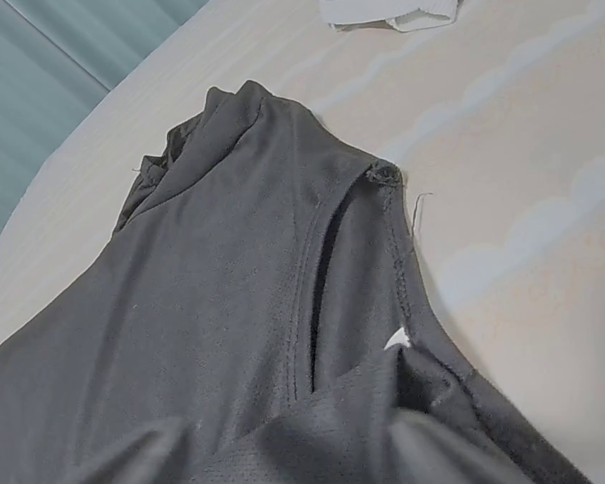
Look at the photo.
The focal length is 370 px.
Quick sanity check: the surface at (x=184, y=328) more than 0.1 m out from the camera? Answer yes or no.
yes
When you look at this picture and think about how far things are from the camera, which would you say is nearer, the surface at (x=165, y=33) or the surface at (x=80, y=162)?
the surface at (x=80, y=162)
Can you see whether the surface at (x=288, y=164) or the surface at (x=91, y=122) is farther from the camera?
the surface at (x=91, y=122)
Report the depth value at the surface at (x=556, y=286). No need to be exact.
0.10 m
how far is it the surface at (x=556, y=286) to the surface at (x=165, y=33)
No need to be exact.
1.55 m
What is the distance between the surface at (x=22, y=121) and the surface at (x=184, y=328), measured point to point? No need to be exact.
1.81 m
